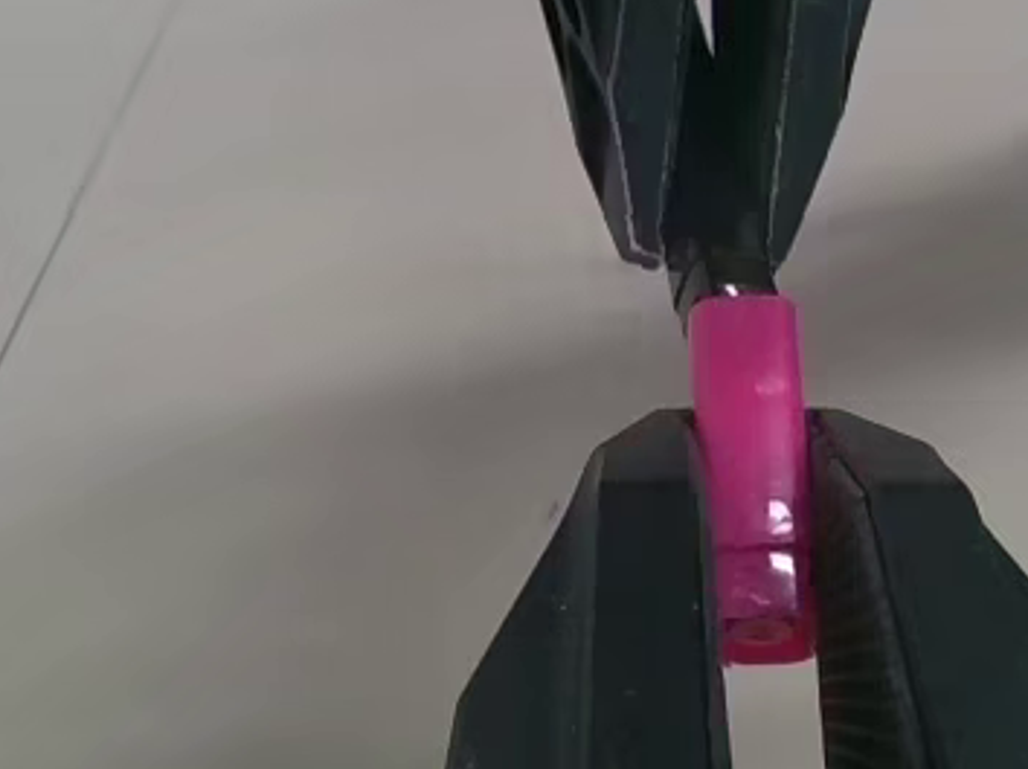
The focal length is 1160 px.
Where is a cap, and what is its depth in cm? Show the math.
Position in the image: (747, 474)
Endpoints: (740, 290), (766, 664)
Size in the image = √((766 - 740)² + (664 - 290)²) = 375 px
Real size ≈ 3.1 cm
Depth = focal length · real size / size in the image = 1160 · 3.1 / 375 = 9.6 cm
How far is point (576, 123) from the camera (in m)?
0.11
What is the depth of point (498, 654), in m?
0.07
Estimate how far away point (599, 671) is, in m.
0.07
